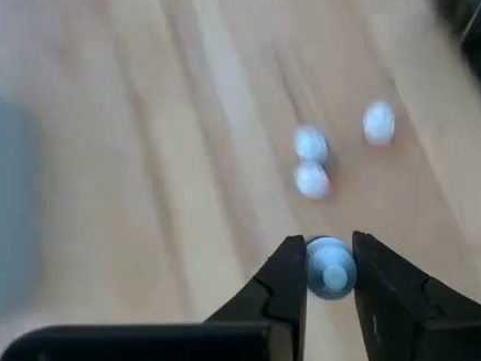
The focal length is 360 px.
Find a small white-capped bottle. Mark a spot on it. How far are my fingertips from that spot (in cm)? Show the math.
Where the fingertips would meet: at (325, 243), depth: about 11.0 cm
Small white-capped bottle: at (329, 267), depth: about 9.3 cm
Ahead = object depth - fingertip depth = 9.3 - 11.0 = -1.7 cm
Right of the fingertips: about 0.0 cm
Down from the fingertips: about 0.3 cm
Total distance = sqrt(ahead^2 + right^2 + down^2) = sqrt((-1.7)^2 + 0.0^2 + 0.3^2) = 1.7 cm
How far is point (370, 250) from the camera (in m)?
0.092
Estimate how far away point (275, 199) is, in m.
0.242
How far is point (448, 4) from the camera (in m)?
0.214
